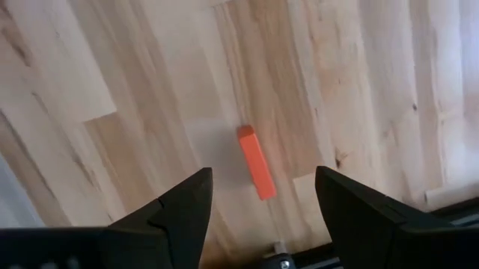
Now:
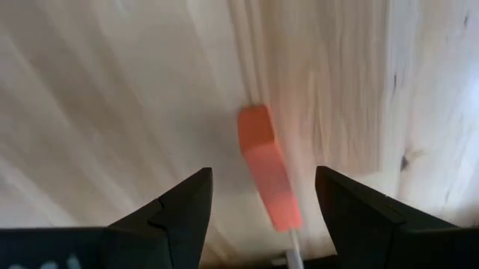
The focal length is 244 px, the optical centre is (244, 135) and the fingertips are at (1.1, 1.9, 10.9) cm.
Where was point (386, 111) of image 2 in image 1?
[317, 129]
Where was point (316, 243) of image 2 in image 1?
[296, 236]
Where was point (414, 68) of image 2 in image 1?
[324, 104]
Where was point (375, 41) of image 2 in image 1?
[300, 90]
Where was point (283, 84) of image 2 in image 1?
[259, 114]
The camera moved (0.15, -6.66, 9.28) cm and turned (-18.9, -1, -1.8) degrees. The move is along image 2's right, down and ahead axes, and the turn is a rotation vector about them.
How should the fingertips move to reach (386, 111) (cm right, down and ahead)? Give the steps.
Match in image 1: (317, 129)
Lens distortion: small
Without the rotation = (317, 129) rotated by (18.9, 1, 1.8) degrees = (328, 47)
Disparity in y = 47 - 111 = -64 px
Pixels from centre = 47 - 135 = -88 px
Depth = (focal length * move down - pixels from centre * move ahead) / disparity = (244 * (-6.66) - (-88) * 9.28) / (-64) = (-1625.04 - (-816.64)) / (-64) = -808.4 / (-64) = 12.6 cm
Right of the camera = (x - centre x) * depth / focal length = (386 - 244) * 12.6 / 244 = 7.3 cm
Down from the camera = (y - centre y) * depth / focal length = (111 - 135) * 12.6 / 244 = -1.2 cm
Offset = (right, down, depth) - fingertips = (7.3, -1.2, 12.6) - (1.1, 1.9, 10.9) = (6.2, -3.1, 1.7) cm
Would the fingertips close on that exact spot? no
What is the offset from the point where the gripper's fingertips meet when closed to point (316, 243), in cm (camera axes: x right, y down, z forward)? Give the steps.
Match in image 1: (296, 236)
Lens distortion: small
Without the rotation = (296, 236) rotated by (18.9, 1, 1.8) degrees = (295, 152)
Disparity in y = 152 - 243 = -91 px
Pixels from centre = 152 - 135 = 17 px
Depth = (focal length * move down - pixels from centre * move ahead) / disparity = (244 * (-6.66) - 17 * 9.28) / (-91) = (-1625.04 - 157.76) / (-91) = -1782.8 / (-91) = 19.6 cm
Right of the camera = (x - centre x) * depth / focal length = (316 - 244) * 19.6 / 244 = 5.8 cm
Down from the camera = (y - centre y) * depth / focal length = (243 - 135) * 19.6 / 244 = 8.7 cm
Offset = (right, down, depth) - fingertips = (5.8, 8.7, 19.6) - (1.1, 1.9, 10.9) = (4.7, 6.8, 8.7) cm
Would the fingertips close on that exact spot? no
